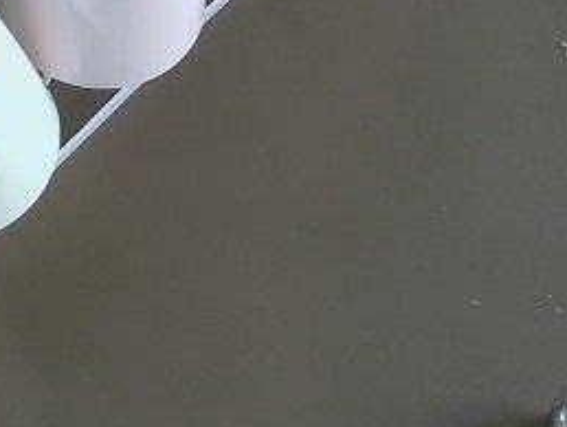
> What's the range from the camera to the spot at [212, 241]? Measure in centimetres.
43.8 centimetres
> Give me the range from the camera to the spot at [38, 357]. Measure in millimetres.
418 millimetres
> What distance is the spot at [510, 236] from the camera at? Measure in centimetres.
45.9 centimetres
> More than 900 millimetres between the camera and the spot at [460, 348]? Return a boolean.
false
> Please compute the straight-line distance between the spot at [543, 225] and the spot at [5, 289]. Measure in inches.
9.2 inches
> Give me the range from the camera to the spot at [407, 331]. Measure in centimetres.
44.4 centimetres
